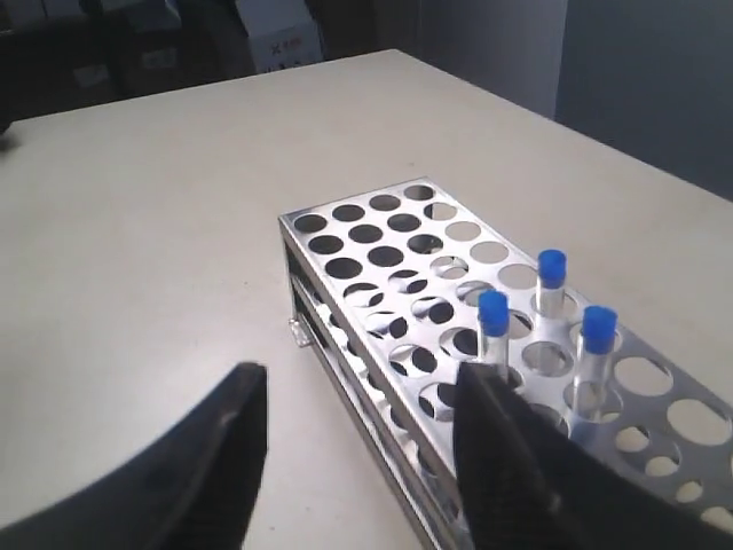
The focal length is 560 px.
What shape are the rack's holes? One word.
Round
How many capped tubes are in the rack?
There are three capped tubes in the rack.
Pick the nearer of the spot at pixel column 544, row 225 and the rack at column 367, row 229.
the rack at column 367, row 229
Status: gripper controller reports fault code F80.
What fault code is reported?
The reported fault code is F80.
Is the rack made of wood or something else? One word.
Metal
How far is the spot at pixel column 294, row 55 from where the picture was taken?
approx. 162.0 centimetres
